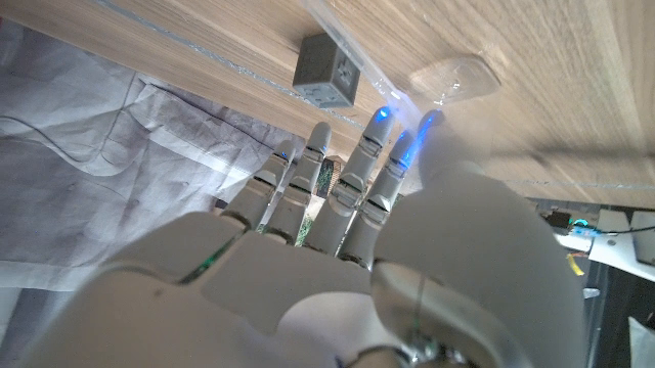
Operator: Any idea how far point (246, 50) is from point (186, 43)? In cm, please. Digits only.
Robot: 9.8
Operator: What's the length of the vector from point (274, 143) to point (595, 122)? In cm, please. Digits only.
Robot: 64.0
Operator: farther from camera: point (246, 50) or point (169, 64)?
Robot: point (169, 64)
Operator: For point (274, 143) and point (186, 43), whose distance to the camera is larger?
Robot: point (274, 143)
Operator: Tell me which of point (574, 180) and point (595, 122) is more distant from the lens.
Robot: point (574, 180)
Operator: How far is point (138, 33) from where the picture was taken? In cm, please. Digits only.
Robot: 34.1
